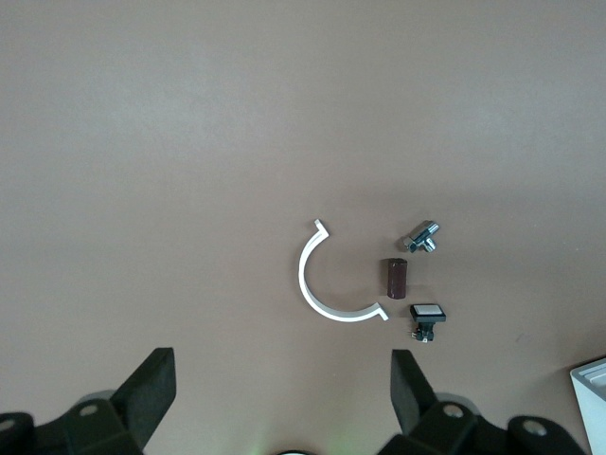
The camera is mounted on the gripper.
pixel <181, 373> / pixel <226, 53> distance (centimetres): 53.2
pixel <206, 118> z distance from camera (centimetres): 55.0
depth to pixel <574, 391> (centimetres): 66.2
distant one of pixel <181, 373>, pixel <226, 53>: pixel <181, 373>
lens-to-pixel <340, 373> distance (centimetres): 64.7
camera range to pixel <8, 280> (centimetres): 60.2
